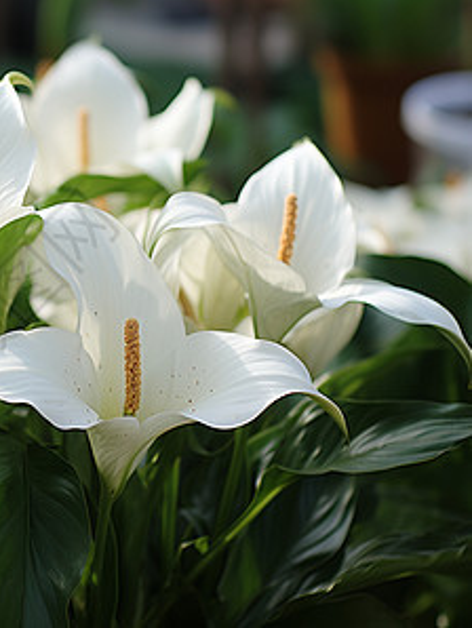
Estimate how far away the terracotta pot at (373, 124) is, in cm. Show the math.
Edges: (380, 60), (380, 185)
Physical size: about 21.2 cm
Size in pixels = 185 - 60 = 125 px
Focal length: about 2830 px
Distance from the camera = focal length * physical size / size in pixels = 2830 * 21.2 / 125 = 480.0 cm
